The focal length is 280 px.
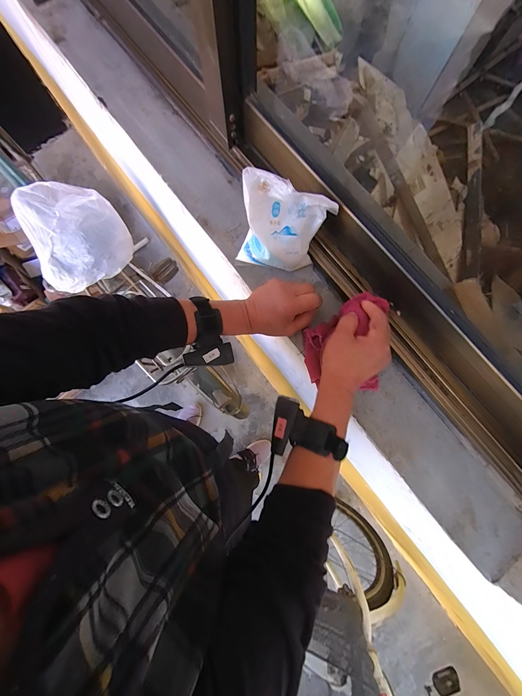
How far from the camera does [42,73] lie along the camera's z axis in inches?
53.13

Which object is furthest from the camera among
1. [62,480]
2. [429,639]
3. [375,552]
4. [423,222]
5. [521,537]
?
[429,639]

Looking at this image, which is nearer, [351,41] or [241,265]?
[241,265]

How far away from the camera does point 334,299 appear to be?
0.45 meters

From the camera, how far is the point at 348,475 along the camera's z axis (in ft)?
4.17

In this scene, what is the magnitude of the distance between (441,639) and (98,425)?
5.648 ft

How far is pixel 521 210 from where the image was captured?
5.297ft

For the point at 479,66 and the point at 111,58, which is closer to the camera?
the point at 111,58

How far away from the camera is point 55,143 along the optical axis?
5.325ft

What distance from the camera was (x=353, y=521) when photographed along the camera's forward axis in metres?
1.14

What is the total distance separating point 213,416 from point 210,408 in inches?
1.47

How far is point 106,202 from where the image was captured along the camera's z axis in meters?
0.69

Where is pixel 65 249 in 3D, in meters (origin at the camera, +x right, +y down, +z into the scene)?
(-0.452, -0.227, 0.650)

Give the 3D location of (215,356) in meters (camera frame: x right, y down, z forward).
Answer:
(-0.063, 0.011, 0.395)

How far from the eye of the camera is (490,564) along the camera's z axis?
15.04 inches

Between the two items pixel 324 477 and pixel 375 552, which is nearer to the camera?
pixel 324 477

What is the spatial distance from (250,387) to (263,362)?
17.4 cm

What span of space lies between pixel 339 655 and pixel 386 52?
94.68 inches

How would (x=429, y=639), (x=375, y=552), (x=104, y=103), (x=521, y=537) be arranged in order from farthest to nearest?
(x=429, y=639)
(x=375, y=552)
(x=104, y=103)
(x=521, y=537)

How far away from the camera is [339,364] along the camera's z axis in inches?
13.51

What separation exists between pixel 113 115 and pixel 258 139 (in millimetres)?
278

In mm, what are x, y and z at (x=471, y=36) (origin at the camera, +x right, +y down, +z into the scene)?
(969, -1435, 1299)

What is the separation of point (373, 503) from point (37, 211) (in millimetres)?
1458
